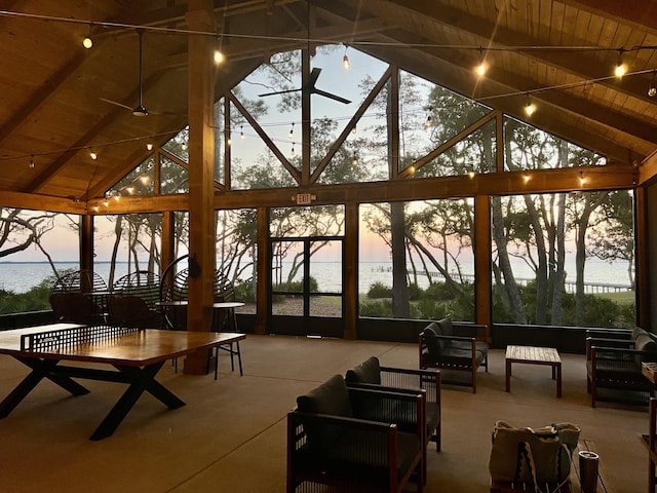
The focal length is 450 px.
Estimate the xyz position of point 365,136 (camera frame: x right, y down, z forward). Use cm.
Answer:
(73, -214, 870)

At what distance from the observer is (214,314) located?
269 inches

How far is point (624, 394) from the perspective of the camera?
199 inches

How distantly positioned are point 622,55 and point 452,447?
13.0ft

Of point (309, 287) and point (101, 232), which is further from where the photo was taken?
point (101, 232)

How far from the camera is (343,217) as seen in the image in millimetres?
8922

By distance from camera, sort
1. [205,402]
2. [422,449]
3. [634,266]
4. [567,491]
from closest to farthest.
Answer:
[567,491]
[422,449]
[205,402]
[634,266]

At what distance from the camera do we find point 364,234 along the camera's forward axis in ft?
28.7

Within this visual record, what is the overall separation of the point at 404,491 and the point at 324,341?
559 cm

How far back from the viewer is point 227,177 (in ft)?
32.1

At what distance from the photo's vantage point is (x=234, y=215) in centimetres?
980

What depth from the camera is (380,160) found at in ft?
28.2

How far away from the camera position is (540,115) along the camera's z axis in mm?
7141

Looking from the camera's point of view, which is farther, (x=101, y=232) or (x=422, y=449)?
(x=101, y=232)

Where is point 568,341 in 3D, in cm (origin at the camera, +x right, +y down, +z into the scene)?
(391, 155, 732)

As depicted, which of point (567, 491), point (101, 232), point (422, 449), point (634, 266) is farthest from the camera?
point (101, 232)

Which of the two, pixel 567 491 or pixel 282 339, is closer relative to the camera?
pixel 567 491

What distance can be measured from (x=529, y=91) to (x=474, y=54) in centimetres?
99

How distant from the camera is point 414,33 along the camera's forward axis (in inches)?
281

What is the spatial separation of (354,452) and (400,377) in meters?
2.42

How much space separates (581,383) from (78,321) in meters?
8.01

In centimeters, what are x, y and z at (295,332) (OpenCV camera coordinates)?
(-68, 176, 920)

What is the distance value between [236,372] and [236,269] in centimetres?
372
